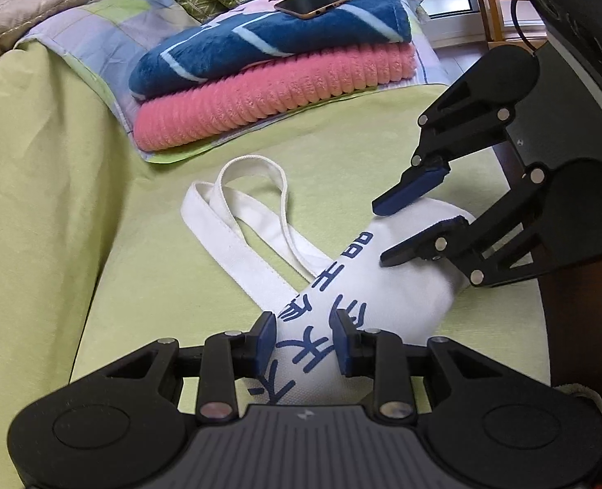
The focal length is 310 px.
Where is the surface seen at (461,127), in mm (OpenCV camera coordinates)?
(81, -60, 134)

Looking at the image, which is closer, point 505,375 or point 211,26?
point 505,375

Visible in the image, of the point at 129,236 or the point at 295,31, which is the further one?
the point at 129,236

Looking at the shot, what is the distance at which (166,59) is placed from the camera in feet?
1.406

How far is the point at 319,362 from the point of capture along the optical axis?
0.139 m

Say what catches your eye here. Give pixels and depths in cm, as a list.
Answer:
- green sheet [60, 187]: 38.4 cm
- white cloth shopping bag [372, 285]: 16.5 cm
- phone [312, 3]: 34.8 cm
- folded pink blanket [265, 99]: 41.9 cm
- blue blanket [265, 35]: 35.9 cm

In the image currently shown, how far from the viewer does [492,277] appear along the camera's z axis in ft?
0.363

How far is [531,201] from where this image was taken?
0.101 metres

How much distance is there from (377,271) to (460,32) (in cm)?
163.0

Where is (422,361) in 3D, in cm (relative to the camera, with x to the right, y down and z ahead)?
(3.9, 3.7, 8.9)

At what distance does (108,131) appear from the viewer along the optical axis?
0.471m

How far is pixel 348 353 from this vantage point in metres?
0.098

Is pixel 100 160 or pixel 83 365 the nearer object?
pixel 83 365

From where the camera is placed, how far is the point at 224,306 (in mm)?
268

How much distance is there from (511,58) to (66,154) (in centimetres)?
58.6

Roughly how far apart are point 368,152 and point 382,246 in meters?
0.173

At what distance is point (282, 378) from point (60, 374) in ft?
1.401

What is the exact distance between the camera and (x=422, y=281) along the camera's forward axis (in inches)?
6.35
